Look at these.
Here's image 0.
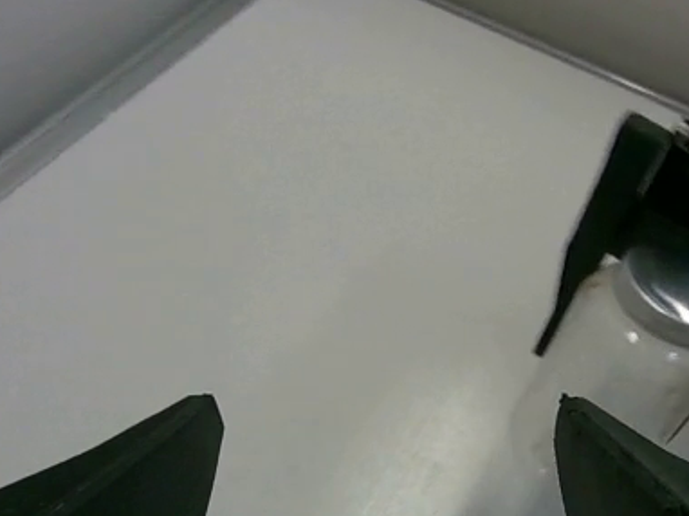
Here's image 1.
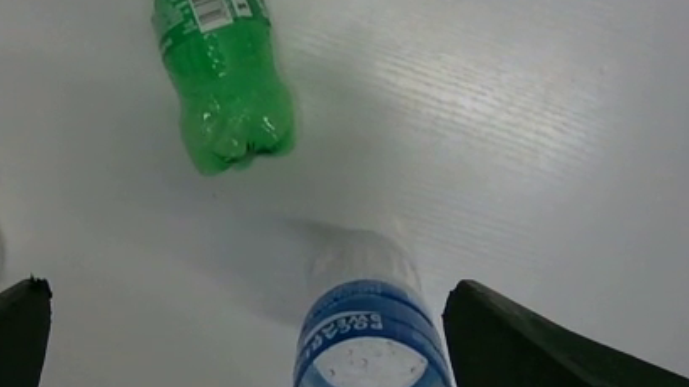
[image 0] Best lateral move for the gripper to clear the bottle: left.
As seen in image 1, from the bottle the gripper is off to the right.
